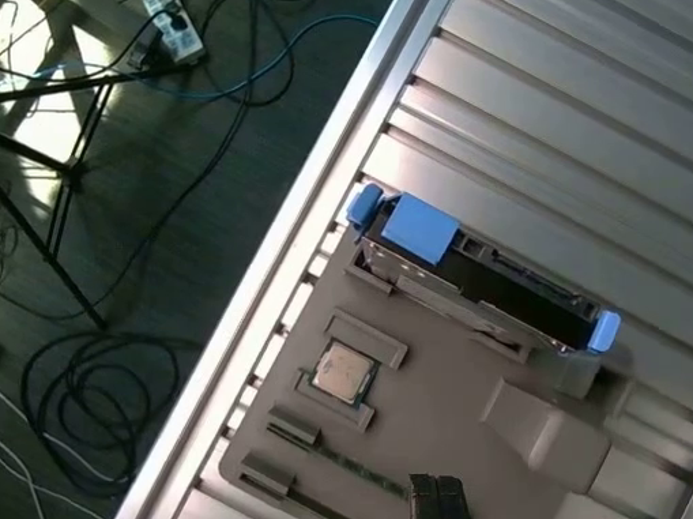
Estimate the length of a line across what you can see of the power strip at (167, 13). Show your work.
True size ≈ 7.6 cm
Endpoints: (153, 21), (183, 6)
Size in the image = √((183 - 153)² + (21 - 6)²) = 34 px
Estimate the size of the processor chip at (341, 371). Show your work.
True size ≈ 3.5 cm
Endpoints: (319, 361), (367, 384)
Size in the image = √((367 - 319)² + (384 - 361)²) = 53 px
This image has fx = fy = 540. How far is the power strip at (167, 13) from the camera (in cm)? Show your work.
Distance from the camera = focal length × true size / size in the image = 540 × 7.6 / 34 = 120.7 cm
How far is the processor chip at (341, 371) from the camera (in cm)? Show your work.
Distance from the camera = focal length × true size / size in the image = 540 × 3.5 / 53 = 35.7 cm
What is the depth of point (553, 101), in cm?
38.6
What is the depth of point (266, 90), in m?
1.223
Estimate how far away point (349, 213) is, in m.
0.218
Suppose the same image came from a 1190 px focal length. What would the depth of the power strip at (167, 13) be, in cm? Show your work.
Distance from the camera = focal length × true size / size in the image = 1190 × 7.6 / 34 = 266.0 cm
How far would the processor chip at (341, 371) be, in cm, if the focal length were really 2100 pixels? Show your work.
Distance from the camera = focal length × true size / size in the image = 2100 × 3.5 / 53 = 138.7 cm
